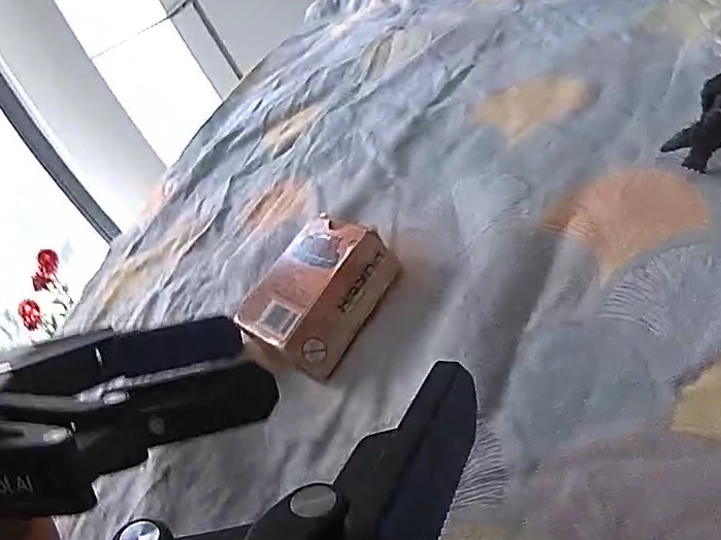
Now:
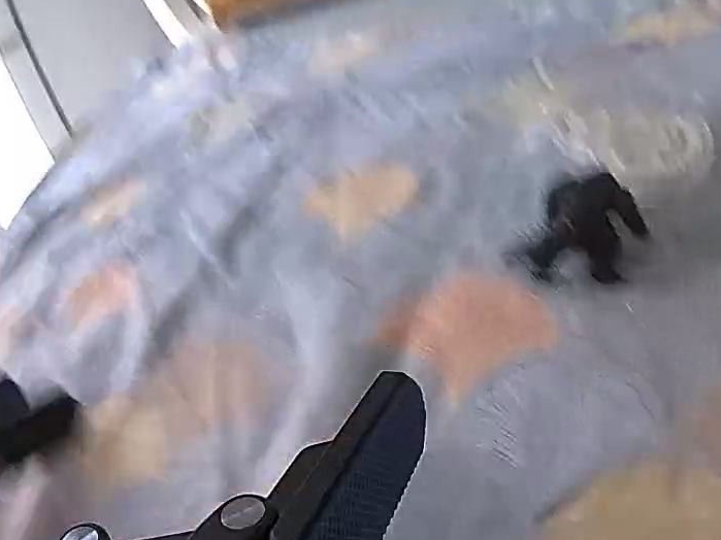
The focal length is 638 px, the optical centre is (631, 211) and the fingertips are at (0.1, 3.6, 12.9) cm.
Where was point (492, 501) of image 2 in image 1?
[633, 366]
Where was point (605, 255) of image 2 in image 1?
out of view
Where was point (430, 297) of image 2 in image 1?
[591, 188]
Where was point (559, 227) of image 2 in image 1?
[713, 116]
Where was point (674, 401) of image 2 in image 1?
out of view
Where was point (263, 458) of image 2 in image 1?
[426, 338]
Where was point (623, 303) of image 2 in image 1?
out of view
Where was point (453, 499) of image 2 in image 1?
[596, 364]
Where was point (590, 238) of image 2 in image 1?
out of view
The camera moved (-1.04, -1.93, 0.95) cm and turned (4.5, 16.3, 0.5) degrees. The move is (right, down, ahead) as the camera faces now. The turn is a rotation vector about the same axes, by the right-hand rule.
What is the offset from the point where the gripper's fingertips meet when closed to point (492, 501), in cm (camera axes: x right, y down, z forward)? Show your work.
Match in image 1: (633, 366)
Lens distortion: too large to triangulate
Estimated depth ≈ 14.9 cm
Right of the camera ≈ -3.6 cm
Down from the camera ≈ 7.4 cm
From the fingertips = (right, down, depth) - fingertips = (-3.6, 7.4, 14.9) - (0.1, 3.6, 12.9) = (-3.7, 3.8, 2.0) cm
If I closed now, would that point be between the fingertips? no
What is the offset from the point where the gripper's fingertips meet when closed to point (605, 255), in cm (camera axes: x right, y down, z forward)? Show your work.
Match in image 1: out of view, so can't triangulate
Estimated depth ≈ 19.6 cm
Right of the camera = (x - centre x) × depth / focal length = (605 - 631) × 19.6 / 638 = -0.8 cm
Down from the camera = (y - centre y) × depth / focal length = (255 - 211) × 19.6 / 638 = 1.4 cm
From the fingertips = (right, down, depth) - fingertips = (-0.8, 1.4, 19.6) - (0.1, 3.6, 12.9) = (-0.9, -2.2, 6.7) cm
If I closed now, would that point be between the fingertips? no
